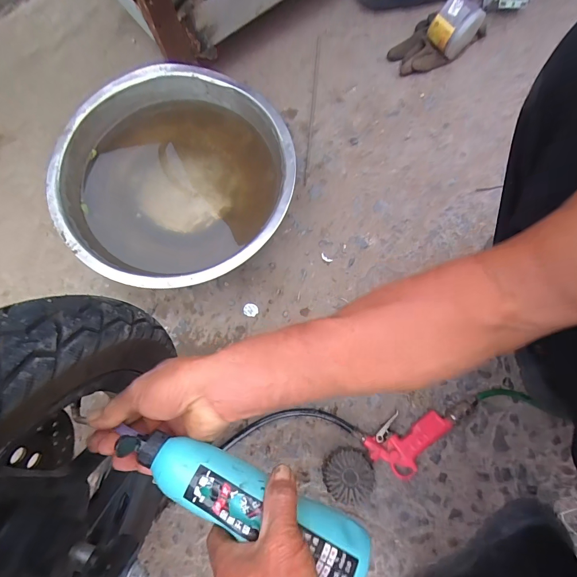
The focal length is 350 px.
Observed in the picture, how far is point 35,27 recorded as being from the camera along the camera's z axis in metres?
0.785

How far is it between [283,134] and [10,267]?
52.3cm

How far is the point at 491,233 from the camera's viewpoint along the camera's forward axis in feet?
1.984

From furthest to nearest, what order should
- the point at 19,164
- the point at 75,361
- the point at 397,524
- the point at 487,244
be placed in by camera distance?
1. the point at 19,164
2. the point at 487,244
3. the point at 397,524
4. the point at 75,361

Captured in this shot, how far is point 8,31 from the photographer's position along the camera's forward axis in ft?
2.266

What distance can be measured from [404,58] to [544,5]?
370 millimetres

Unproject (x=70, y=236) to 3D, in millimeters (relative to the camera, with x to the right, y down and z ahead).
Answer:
(-321, -77, 510)

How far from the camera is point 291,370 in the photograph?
0.911 feet

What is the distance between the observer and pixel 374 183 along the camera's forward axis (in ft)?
2.077

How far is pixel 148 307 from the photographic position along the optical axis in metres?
0.589

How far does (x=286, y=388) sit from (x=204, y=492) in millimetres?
101

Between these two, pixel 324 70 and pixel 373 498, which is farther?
pixel 324 70

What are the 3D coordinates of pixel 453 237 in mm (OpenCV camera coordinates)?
(285, -88, 600)

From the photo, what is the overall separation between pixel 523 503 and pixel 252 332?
461mm

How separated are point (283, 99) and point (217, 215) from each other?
0.331 meters

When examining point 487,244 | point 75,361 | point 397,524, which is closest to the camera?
point 75,361

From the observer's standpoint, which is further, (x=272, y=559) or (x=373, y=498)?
(x=373, y=498)

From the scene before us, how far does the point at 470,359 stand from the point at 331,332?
0.362 feet

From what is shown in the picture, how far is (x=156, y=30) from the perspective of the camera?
0.544 m

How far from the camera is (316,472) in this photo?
0.511 meters

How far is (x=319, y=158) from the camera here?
64.0cm

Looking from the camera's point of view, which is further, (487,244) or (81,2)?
(81,2)

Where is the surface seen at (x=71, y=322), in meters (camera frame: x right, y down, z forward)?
(-0.163, 0.026, 0.260)
